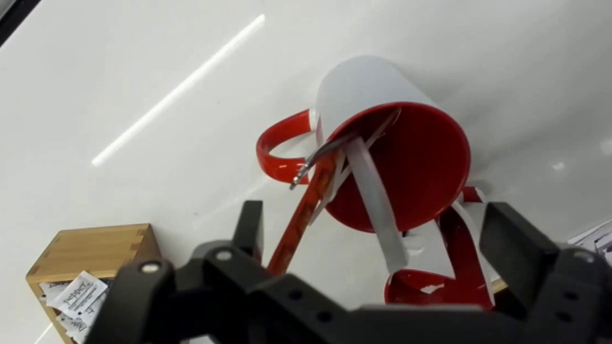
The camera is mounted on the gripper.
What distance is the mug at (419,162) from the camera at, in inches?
10.9 in
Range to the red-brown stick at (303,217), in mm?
183 mm
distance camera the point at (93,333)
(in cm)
8.4 cm
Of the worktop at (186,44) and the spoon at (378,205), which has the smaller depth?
The spoon
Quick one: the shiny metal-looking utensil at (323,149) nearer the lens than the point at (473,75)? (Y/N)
Y
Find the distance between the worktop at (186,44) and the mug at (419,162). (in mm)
189 mm
